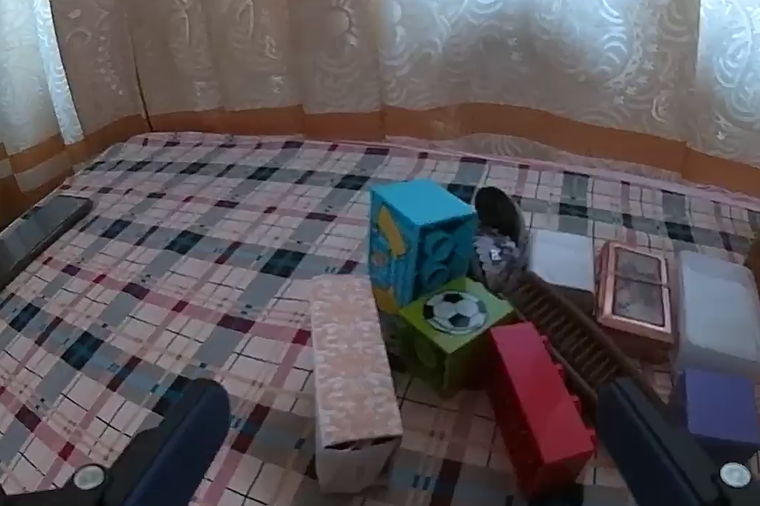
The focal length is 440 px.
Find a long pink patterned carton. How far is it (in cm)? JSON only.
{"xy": [357, 409], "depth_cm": 13.3}
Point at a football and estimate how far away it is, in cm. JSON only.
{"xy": [450, 311], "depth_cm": 18.4}
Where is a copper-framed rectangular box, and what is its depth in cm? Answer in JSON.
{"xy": [634, 302], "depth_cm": 20.6}
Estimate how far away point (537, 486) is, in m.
0.138
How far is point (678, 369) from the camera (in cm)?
17.9
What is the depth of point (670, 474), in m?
0.065
